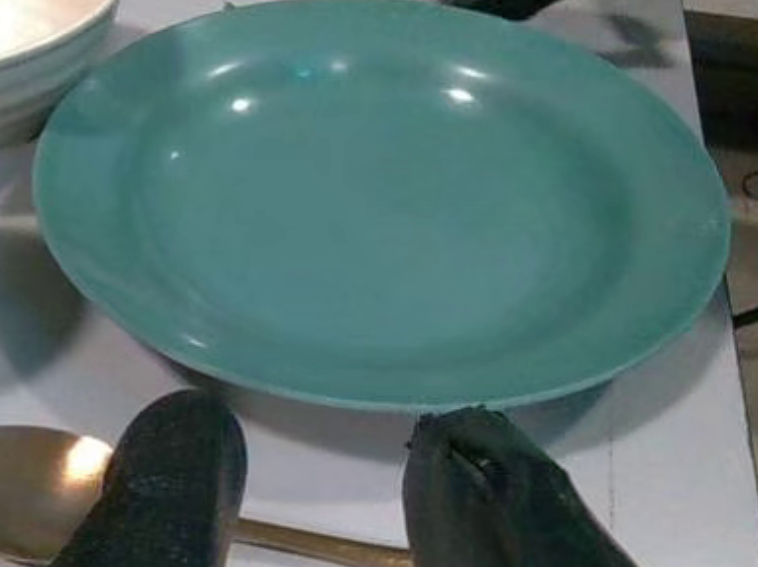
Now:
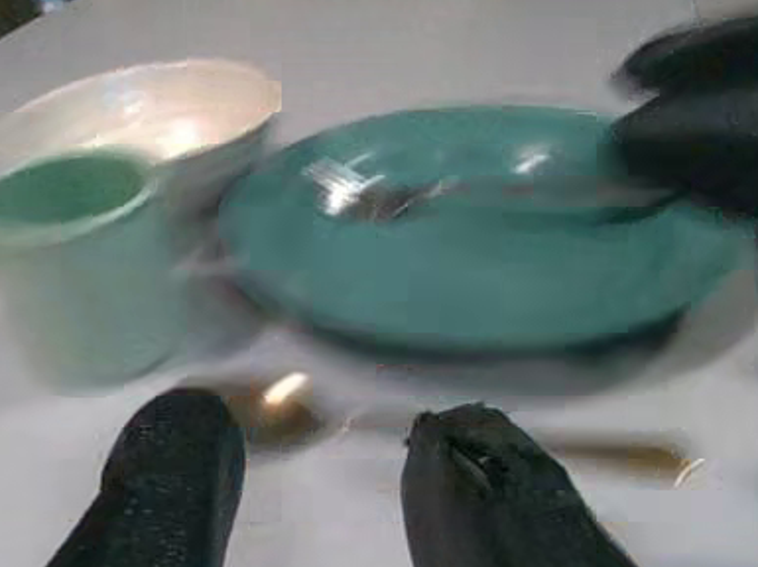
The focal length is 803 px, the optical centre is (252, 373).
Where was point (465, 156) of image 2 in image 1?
[365, 75]
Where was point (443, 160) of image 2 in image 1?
[337, 78]
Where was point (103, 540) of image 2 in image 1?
on the gripper
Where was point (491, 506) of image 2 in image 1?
on the gripper
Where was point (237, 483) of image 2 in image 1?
on the gripper
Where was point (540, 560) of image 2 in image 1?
on the gripper
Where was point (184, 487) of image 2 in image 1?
on the gripper
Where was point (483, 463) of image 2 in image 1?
on the gripper
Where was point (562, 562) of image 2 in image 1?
on the gripper
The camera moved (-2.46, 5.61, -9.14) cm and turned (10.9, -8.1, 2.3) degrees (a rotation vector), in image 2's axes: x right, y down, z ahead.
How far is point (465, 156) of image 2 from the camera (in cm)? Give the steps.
Match in image 1: (365, 75)
Lens distortion: small
Without the rotation = (365, 75) rotated by (-10.9, 8.1, -2.3) degrees = (466, 227)
Disparity in y = 227 − 156 = 71 px
Pixels from centre = 227 − 373 = -146 px
Depth = (focal length × move down − pixels from centre × move ahead) / disparity = (803 × 5.61 − (-146) × (-9.14)) / 71 = (4504.83 − 1334.44) / 71 = 3170.39 / 71 = 44.7 cm
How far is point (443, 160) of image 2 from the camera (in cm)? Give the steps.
Match in image 1: (337, 78)
Lens distortion: small
Without the rotation = (337, 78) rotated by (-10.9, 8.1, -2.3) degrees = (439, 232)
Disparity in y = 232 − 160 = 72 px
Pixels from centre = 232 − 373 = -141 px
Depth = (focal length × move down − pixels from centre × move ahead) / disparity = (803 × 5.61 − (-141) × (-9.14)) / 72 = (4504.83 − 1288.74) / 72 = 3216.09 / 72 = 44.7 cm
